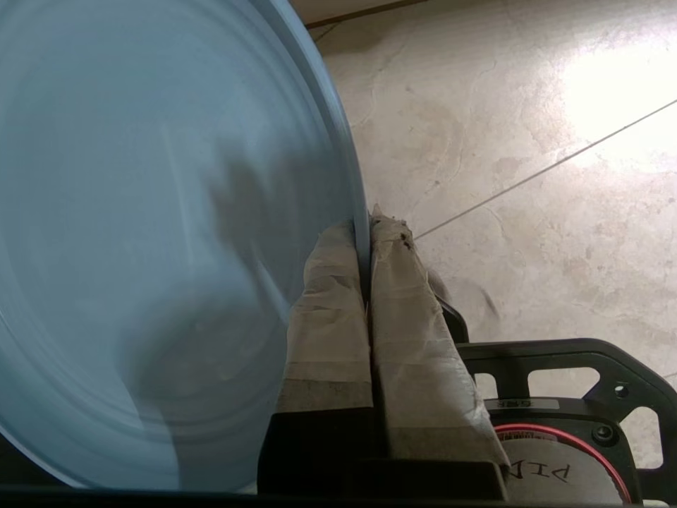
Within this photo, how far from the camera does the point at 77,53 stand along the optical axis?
15.6 centimetres

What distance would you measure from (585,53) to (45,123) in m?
0.620

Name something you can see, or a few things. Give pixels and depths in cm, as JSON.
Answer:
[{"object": "floor", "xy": [576, 177], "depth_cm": 60.8}]

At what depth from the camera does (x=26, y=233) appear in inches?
7.09

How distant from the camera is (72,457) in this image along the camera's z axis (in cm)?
17.8

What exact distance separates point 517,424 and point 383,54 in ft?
1.846

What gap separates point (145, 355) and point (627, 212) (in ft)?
2.039

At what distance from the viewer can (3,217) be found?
17.7 centimetres

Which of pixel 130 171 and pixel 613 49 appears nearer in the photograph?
pixel 130 171

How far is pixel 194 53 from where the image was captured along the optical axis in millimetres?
148

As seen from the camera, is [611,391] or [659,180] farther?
[659,180]

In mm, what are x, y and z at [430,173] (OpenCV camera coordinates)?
(131, -116, 661)

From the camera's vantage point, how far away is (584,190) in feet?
1.993

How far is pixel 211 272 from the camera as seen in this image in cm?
17.4

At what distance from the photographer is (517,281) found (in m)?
0.656

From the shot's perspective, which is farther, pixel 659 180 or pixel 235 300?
pixel 659 180

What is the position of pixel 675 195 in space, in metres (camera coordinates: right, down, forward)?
(0.422, -0.073, 0.580)

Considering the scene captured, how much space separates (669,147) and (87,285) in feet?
2.159
